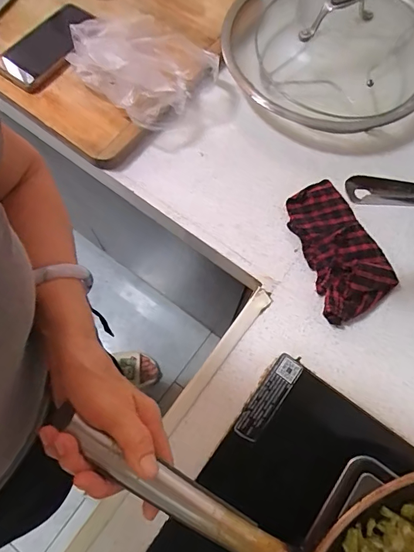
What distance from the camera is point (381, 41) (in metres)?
0.635

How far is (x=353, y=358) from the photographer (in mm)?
508

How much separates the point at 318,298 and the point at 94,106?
1.332 ft

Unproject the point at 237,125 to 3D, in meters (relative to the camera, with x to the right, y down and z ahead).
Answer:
(0.045, -0.226, 0.614)

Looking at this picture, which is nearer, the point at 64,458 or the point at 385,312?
the point at 64,458

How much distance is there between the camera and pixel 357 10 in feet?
1.868

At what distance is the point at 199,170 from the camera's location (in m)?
0.587

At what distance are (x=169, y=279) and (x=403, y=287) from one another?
0.639 m

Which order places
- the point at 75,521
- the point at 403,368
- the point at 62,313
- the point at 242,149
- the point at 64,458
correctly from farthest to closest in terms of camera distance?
the point at 75,521 > the point at 242,149 > the point at 403,368 > the point at 62,313 > the point at 64,458

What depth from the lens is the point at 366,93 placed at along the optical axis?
57.3 cm

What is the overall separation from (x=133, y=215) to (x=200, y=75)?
432 mm

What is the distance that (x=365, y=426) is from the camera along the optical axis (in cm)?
61.7

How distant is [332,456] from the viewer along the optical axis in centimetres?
63.0

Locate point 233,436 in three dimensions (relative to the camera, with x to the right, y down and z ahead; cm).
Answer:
(4.4, 26.8, 68.5)

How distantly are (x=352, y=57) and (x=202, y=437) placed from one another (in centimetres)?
61.3

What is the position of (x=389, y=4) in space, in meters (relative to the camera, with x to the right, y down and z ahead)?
(0.271, -0.402, 0.608)

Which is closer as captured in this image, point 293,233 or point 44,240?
point 44,240

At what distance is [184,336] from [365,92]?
0.888m

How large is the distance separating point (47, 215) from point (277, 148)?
362 mm

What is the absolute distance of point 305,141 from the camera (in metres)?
0.608

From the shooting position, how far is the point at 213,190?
57.8 centimetres

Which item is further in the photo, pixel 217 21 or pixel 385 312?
pixel 217 21

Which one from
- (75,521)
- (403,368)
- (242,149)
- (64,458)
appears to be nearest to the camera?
(64,458)
